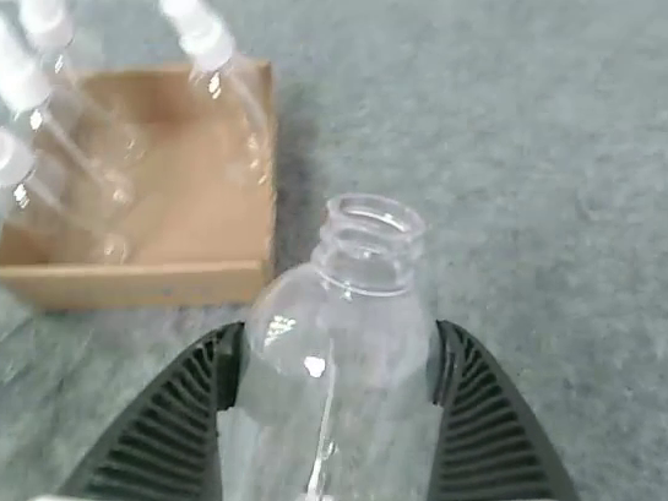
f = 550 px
Prompt: Find the real distance, not the image one, between point x=145, y=128 and point x=498, y=393.
[a] 1146 mm
[b] 364 mm
[c] 205 mm
[d] 646 mm
Response: b

Prompt: Find the real distance, not the image one, between point x=311, y=41 and point x=449, y=121.
[a] 144 mm
[b] 311 mm
Response: a

Prompt: Find the real distance, not the image one, between point x=352, y=141 and point x=461, y=232.
[a] 1098 mm
[b] 237 mm
[c] 510 mm
[d] 110 mm
Response: d

Prompt: Compute the depth of point x=461, y=232 in camera coordinates.
[a] 549 mm
[b] 376 mm
Response: b

Prompt: distance from camera to point x=449, y=121?
[a] 668 mm
[b] 267 mm
[c] 422 mm
Response: c

Prompt: What is the depth value of point x=115, y=262?
[a] 194 mm
[b] 101 mm
[c] 53 mm
[d] 372 mm
Response: d

Prompt: Point x=311, y=41 is how far from the camera?
[a] 851 mm
[b] 1525 mm
[c] 475 mm
[d] 265 mm
Response: c

Prompt: Give me the range from the camera to point x=498, y=393.
[a] 107 mm
[b] 218 mm
Response: a

